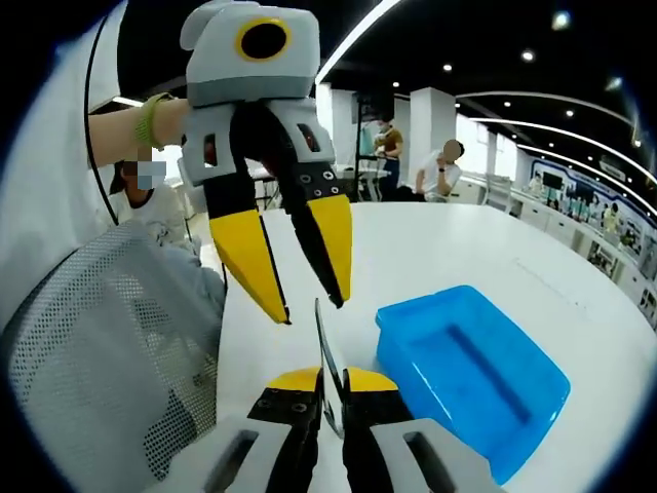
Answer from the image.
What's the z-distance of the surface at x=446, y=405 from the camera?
About 13.4 cm

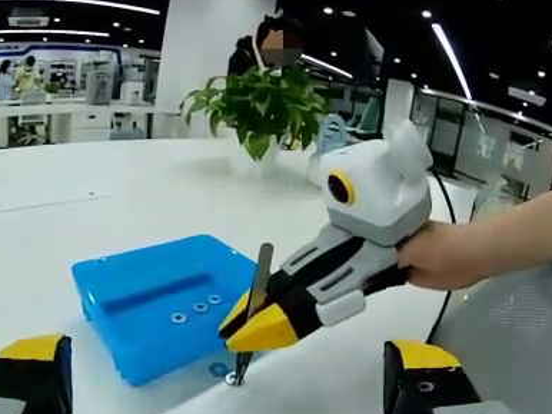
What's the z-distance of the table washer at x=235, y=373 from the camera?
About 21.7 cm

